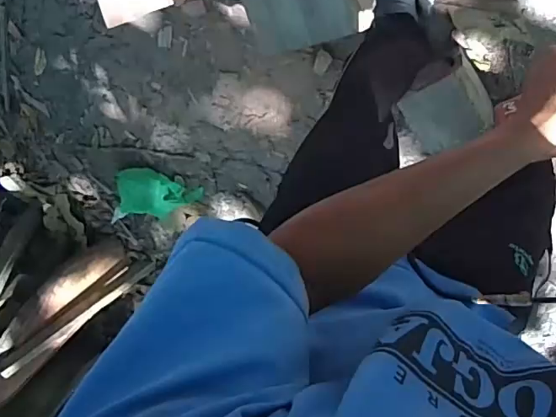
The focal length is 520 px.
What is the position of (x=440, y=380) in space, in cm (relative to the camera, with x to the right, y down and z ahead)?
(10.2, 11.6, 31.4)

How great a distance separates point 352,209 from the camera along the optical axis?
1.242ft

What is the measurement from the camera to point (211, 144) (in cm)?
150.5

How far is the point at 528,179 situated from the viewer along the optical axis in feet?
2.912

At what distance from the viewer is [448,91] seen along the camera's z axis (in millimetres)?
1055

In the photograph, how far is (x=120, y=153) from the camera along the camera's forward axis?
65.41 inches

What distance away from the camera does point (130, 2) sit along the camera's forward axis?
0.972m

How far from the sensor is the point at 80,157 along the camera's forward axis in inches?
68.77

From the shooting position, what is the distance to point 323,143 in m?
0.682

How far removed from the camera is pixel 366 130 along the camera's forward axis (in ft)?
2.247
